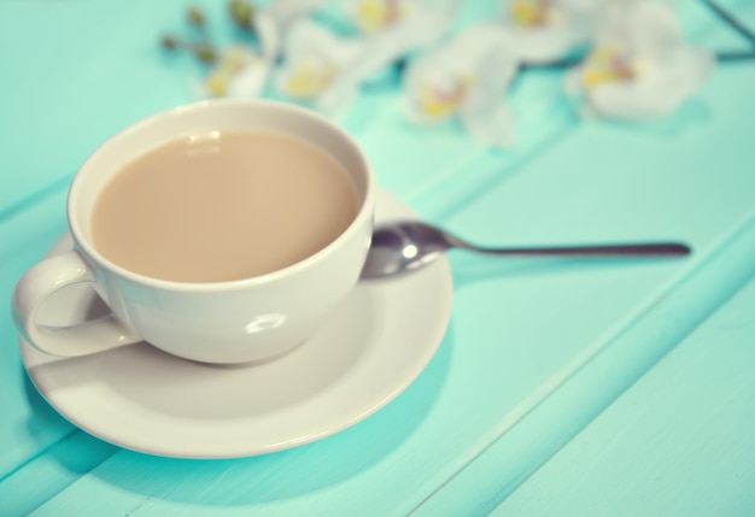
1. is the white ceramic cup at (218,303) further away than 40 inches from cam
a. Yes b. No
b
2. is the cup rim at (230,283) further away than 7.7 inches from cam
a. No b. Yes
b
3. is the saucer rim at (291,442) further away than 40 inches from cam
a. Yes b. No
b
